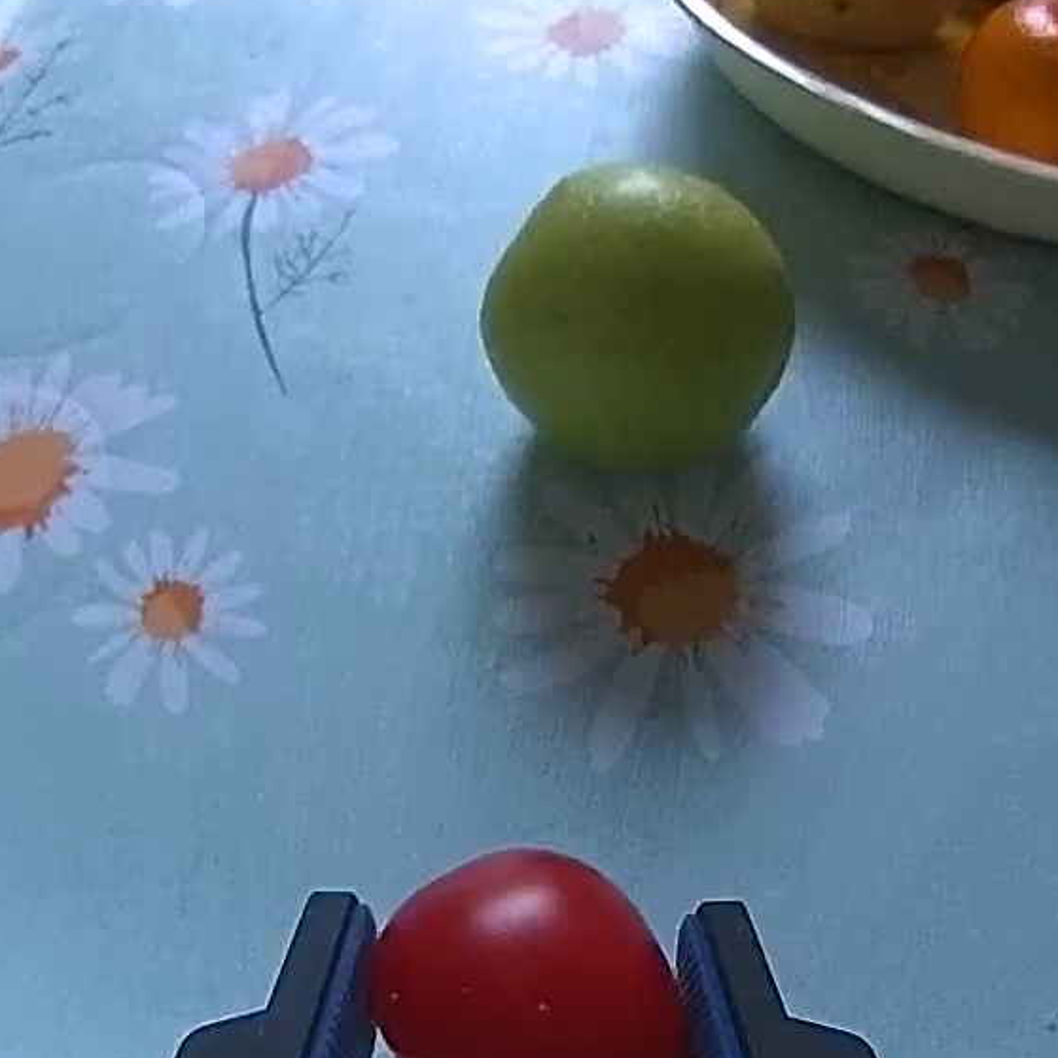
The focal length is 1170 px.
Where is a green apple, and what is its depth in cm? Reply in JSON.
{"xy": [636, 309], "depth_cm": 17.7}
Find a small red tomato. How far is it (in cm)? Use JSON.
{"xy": [521, 992], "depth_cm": 10.6}
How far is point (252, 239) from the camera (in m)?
0.252
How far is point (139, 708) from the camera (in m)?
0.192
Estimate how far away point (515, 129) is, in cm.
26.7
